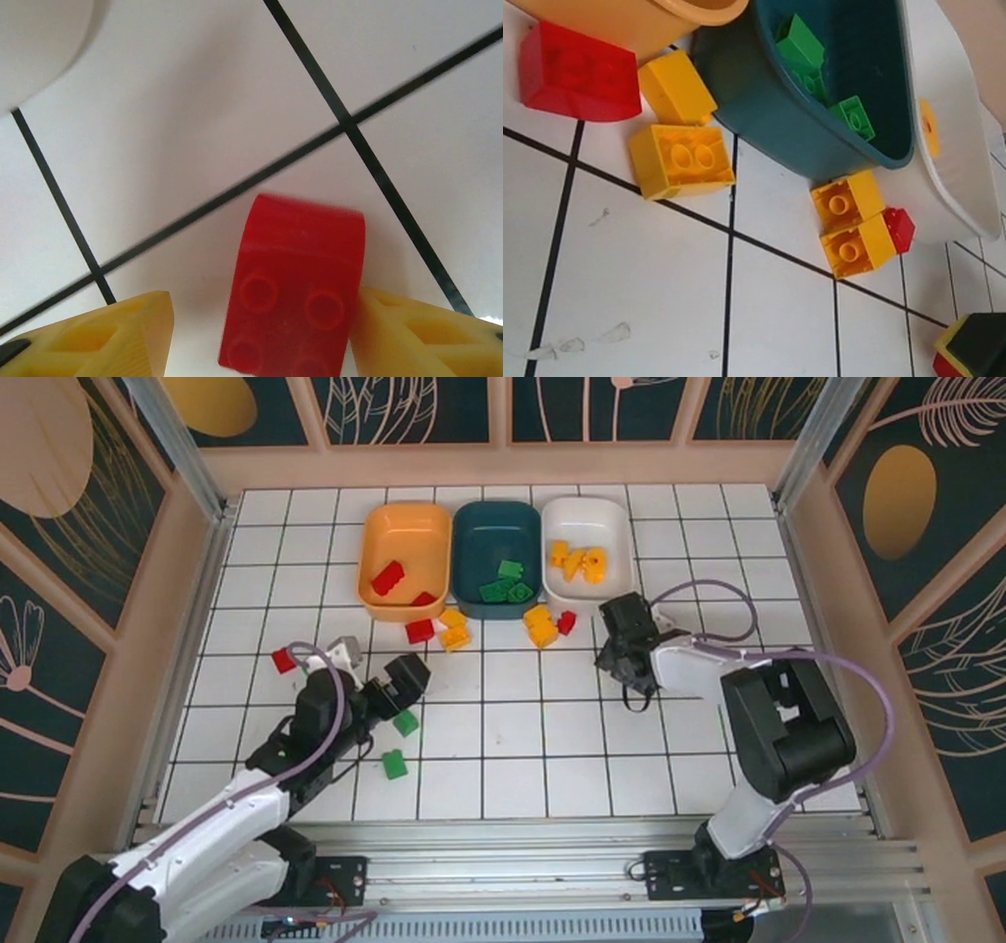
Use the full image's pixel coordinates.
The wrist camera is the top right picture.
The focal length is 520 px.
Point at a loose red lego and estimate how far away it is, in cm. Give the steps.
Position in the image: (579, 71)
Edge pixels: (516, 60), (640, 88)
Size in the image = sqrt((640 - 516)^2 + (88 - 60)^2) = 127 px
True size: about 5.3 cm
Depth = focal length * true size / size in the image = 520 * 5.3 / 127 = 21.7 cm
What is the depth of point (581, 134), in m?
0.238
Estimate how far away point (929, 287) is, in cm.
46.3
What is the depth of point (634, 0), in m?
0.211
